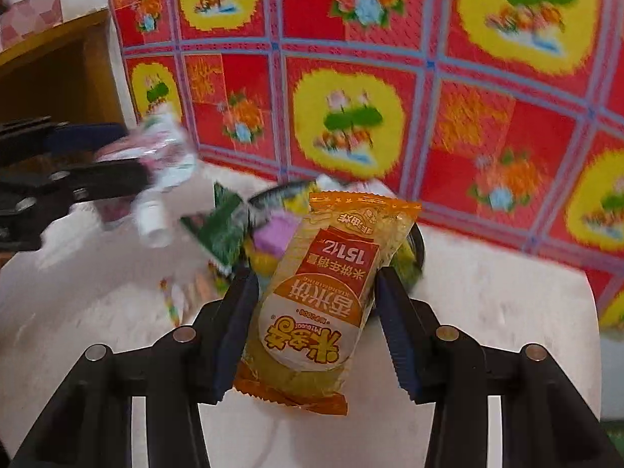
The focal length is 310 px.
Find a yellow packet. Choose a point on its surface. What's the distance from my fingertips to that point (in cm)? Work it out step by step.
Where the fingertips would meet: at (320, 279), depth ≈ 12.9 cm
Yellow packet: at (310, 314), depth ≈ 10.4 cm
Forward = object depth - fingertip depth = 10.4 - 12.9 = -2.5 cm
Right of the fingertips ≈ -0.4 cm
Down from the fingertips ≈ 0.6 cm
Straight-line distance = √(forward² + right² + down²) = √((-2.5)² + (-0.4)² + 0.6²) = 2.6 cm
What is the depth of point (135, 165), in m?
0.132
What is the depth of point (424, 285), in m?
0.238
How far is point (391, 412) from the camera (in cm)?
15.7
